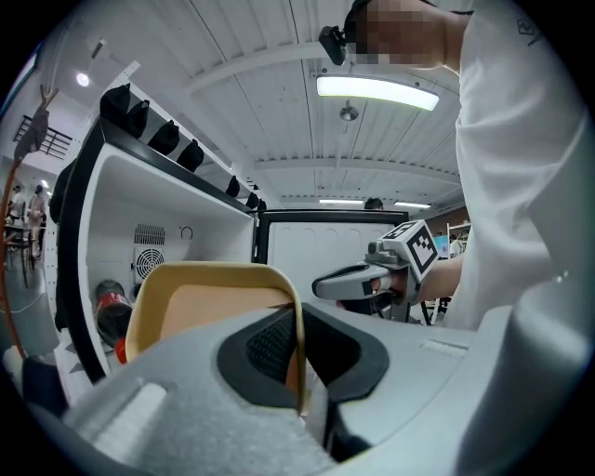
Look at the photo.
Give the range difference of pixel (307, 179) relative to the container at pixel (204, 306). In metres, please.
Roughly 3.4 metres.
Looking at this photo, what's the depth of pixel (229, 248), in metres?
Roughly 0.4 metres.
In this picture, how far from the camera is pixel (300, 203), in metres?
Roughly 4.3 metres.
Which is nearest the camera out of pixel (265, 241) and pixel (219, 175)?
Pixel (265, 241).
Pixel (399, 144) — depth, in metres?
Roughly 1.9 metres.
Tell me the distance from the viewpoint to pixel (294, 141). In metres, please.
Roughly 2.2 metres.
